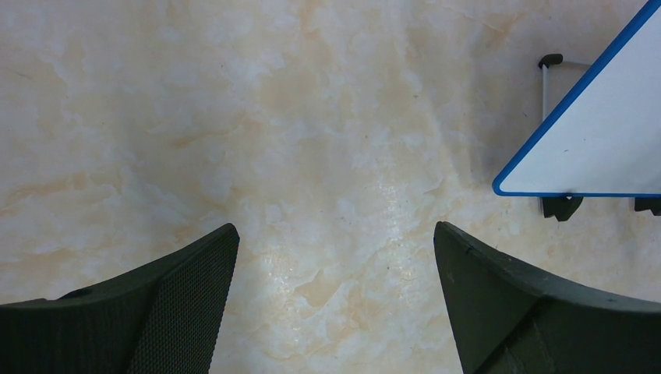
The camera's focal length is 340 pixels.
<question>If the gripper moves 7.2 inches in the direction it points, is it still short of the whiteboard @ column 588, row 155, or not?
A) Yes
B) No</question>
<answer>B)</answer>
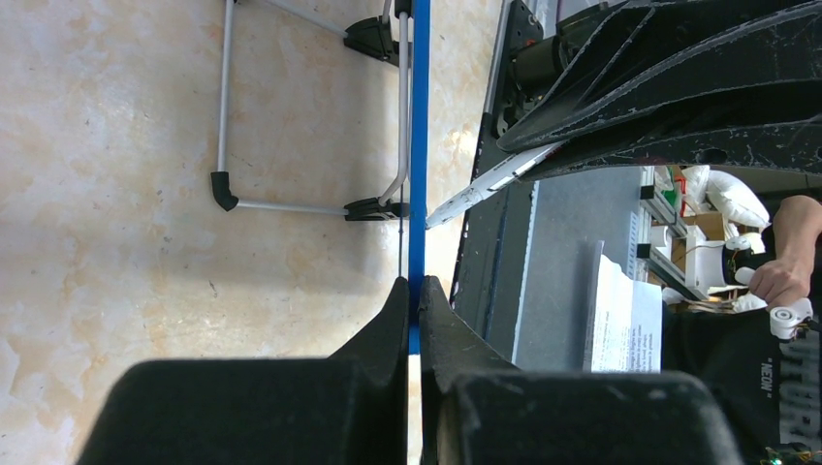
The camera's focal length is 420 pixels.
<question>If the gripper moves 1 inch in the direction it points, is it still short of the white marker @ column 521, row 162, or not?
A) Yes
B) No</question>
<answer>A)</answer>
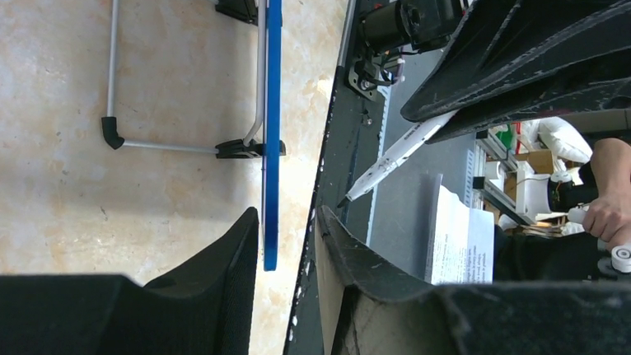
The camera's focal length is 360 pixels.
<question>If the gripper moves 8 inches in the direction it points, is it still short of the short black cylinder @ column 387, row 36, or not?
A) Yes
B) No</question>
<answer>A)</answer>
